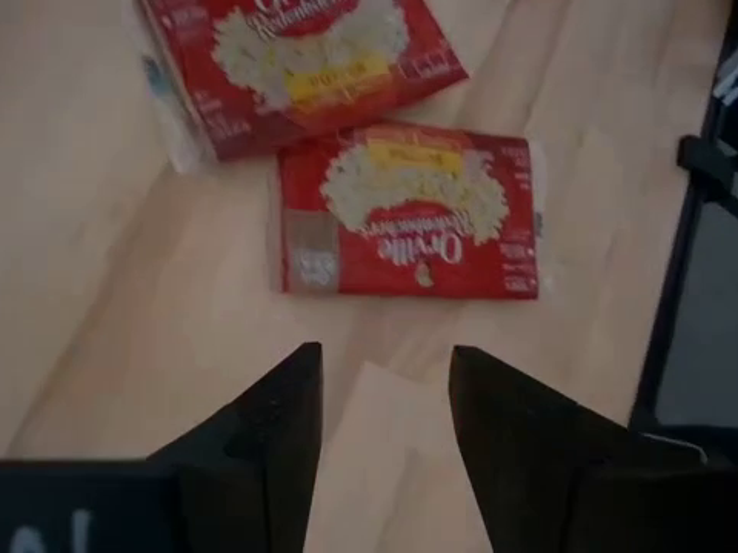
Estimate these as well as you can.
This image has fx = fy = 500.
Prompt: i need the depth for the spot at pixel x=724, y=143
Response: About 16.9 inches.

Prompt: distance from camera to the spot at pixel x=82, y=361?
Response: 8.6 inches from the camera.

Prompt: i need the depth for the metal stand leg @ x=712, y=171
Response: 15.9 inches from the camera.

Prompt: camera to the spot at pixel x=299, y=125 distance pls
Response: I'd estimate 10.3 inches.

